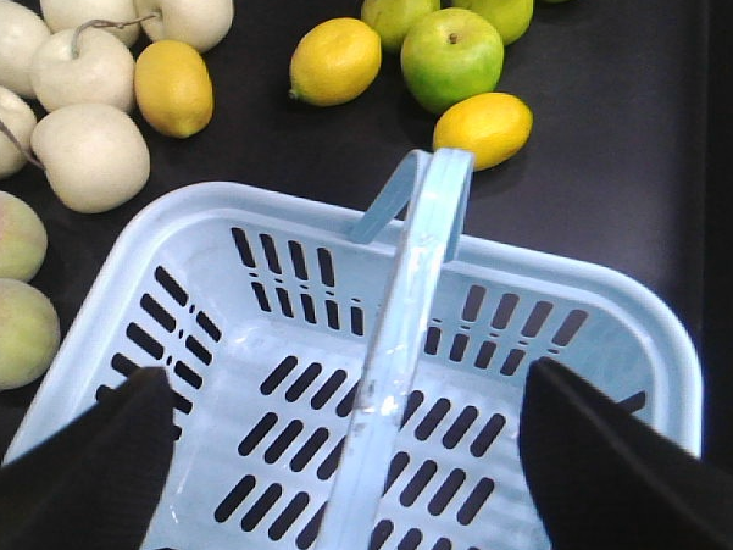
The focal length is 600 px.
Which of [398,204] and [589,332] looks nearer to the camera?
[398,204]

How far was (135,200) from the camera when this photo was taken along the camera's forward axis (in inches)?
19.42

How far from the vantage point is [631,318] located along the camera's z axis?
0.286m

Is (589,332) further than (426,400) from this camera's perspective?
No

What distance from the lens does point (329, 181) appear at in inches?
19.50

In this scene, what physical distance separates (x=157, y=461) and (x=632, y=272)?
413 mm

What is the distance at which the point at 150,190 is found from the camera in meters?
0.496

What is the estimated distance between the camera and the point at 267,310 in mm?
426

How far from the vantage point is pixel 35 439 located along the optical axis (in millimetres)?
262

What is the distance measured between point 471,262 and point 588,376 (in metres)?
0.090

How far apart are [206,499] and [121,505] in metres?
0.320

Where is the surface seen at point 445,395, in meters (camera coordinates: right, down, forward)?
(0.052, 0.080, 0.406)

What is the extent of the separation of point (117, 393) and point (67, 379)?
0.653ft

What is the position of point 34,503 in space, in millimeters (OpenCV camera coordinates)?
(-40, 27, 73)

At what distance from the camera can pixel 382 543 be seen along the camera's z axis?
1.226ft

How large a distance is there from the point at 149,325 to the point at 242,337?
0.377 ft

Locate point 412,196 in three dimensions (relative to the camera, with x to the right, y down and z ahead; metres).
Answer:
(0.015, -0.026, 0.199)

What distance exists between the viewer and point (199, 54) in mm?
548

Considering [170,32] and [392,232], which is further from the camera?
[170,32]

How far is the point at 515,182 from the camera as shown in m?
0.489

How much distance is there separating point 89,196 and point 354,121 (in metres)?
0.222

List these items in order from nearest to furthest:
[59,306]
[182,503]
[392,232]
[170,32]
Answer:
1. [392,232]
2. [182,503]
3. [59,306]
4. [170,32]

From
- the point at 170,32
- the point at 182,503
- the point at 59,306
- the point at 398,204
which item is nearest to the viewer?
the point at 398,204
